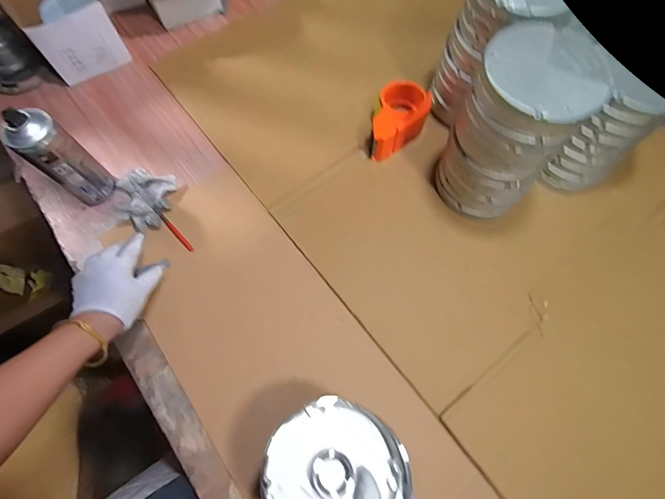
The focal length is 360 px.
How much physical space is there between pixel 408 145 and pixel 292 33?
0.338 m

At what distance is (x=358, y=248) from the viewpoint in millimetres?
570

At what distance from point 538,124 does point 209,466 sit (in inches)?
22.66

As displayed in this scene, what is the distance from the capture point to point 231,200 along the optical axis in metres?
0.591

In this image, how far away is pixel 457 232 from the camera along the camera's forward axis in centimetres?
57.8

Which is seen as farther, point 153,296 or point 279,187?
point 279,187

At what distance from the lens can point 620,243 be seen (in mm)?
565

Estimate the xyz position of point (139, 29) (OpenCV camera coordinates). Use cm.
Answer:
(-40.3, -45.9, 75.0)

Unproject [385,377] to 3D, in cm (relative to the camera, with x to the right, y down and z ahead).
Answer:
(7.4, 17.8, 49.8)

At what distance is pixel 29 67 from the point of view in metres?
0.656

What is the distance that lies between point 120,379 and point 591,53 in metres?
0.985

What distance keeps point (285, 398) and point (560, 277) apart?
0.445 m

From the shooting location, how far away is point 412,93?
1.979ft

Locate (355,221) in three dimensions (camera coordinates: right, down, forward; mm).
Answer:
(37, -46, 585)

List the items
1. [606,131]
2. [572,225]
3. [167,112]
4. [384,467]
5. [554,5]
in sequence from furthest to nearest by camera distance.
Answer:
[167,112] → [572,225] → [606,131] → [554,5] → [384,467]

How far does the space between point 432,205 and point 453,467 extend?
0.376 m

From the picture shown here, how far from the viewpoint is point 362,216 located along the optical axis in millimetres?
587

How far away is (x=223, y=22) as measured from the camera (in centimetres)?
73.5

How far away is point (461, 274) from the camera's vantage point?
552 mm

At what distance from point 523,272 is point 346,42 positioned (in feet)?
1.811

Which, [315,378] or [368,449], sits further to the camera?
[315,378]

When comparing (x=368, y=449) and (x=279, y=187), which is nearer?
(x=368, y=449)

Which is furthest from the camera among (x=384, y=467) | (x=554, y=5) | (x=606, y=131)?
(x=606, y=131)
